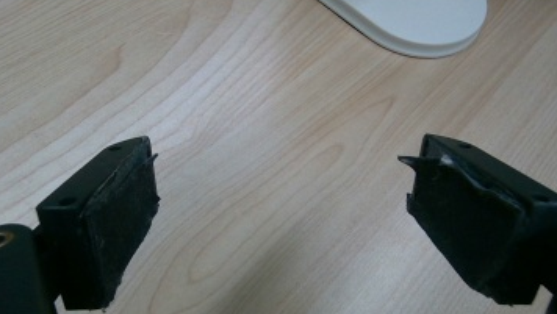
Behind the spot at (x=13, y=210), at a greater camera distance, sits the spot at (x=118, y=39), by 48 mm.
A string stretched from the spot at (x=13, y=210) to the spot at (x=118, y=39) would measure 110 mm.
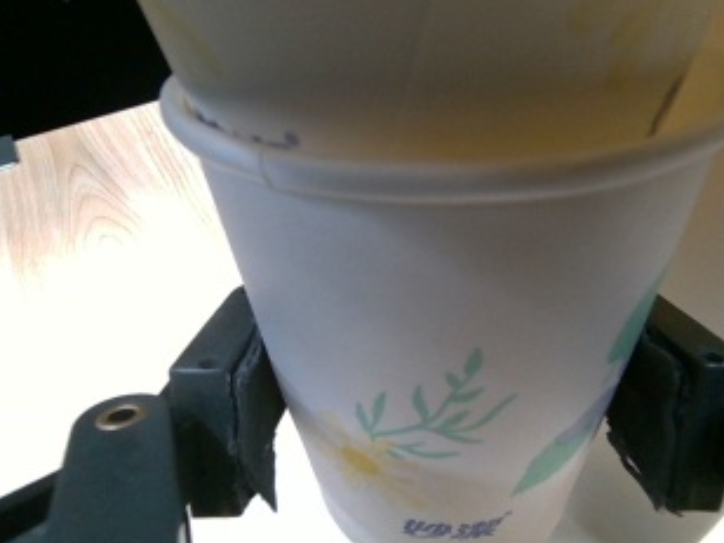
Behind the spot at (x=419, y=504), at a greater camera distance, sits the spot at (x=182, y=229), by 220 mm.
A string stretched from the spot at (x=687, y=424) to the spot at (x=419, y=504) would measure 39 mm.
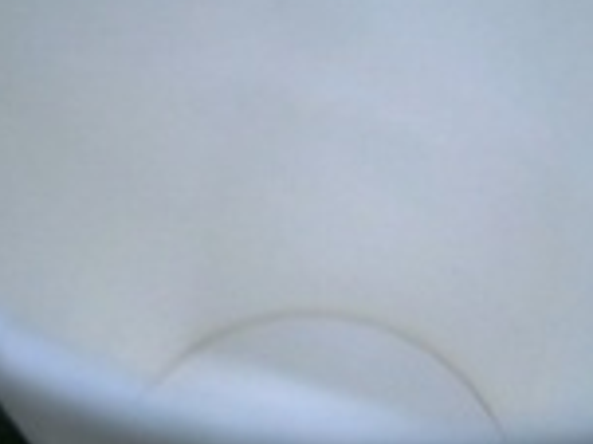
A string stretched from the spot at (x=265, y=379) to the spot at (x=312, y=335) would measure 9 mm.
